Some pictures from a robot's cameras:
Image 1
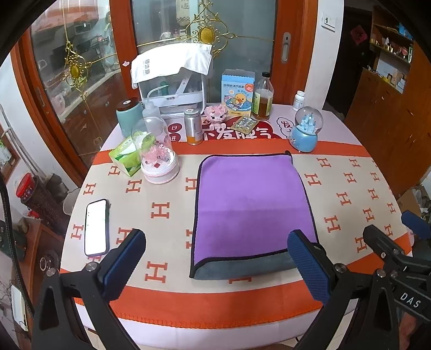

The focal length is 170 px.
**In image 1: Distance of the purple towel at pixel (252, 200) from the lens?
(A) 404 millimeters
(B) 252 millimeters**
A

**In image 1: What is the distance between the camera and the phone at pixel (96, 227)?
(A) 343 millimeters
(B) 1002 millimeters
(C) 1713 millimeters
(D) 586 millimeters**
A

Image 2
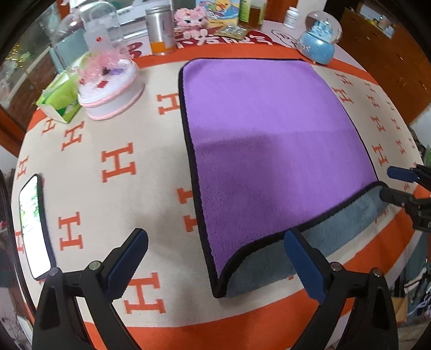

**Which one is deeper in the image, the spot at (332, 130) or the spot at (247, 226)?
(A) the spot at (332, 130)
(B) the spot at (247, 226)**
A

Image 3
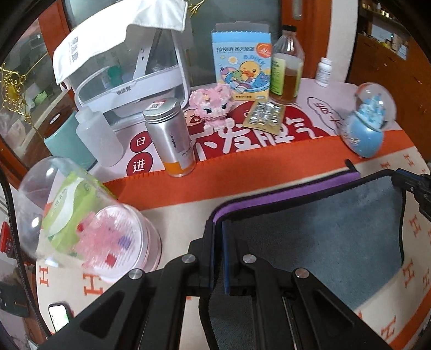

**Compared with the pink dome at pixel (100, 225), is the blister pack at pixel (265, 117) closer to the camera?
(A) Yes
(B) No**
B

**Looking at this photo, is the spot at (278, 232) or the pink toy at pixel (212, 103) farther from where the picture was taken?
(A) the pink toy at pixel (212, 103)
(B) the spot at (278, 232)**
A

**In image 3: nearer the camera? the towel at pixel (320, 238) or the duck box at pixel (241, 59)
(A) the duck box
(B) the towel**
B

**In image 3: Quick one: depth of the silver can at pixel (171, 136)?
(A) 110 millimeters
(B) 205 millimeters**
B

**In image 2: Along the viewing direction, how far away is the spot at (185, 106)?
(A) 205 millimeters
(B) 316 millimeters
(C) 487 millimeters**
A

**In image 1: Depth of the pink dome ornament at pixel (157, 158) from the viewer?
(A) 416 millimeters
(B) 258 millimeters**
A

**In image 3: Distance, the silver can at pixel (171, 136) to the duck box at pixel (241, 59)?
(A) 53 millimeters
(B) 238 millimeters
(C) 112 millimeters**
B

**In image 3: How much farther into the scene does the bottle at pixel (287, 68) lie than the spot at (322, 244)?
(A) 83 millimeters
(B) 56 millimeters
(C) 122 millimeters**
C

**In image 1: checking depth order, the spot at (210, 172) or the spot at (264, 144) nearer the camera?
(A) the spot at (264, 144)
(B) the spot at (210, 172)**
B

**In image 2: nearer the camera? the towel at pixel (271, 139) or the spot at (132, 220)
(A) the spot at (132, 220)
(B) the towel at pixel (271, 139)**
A

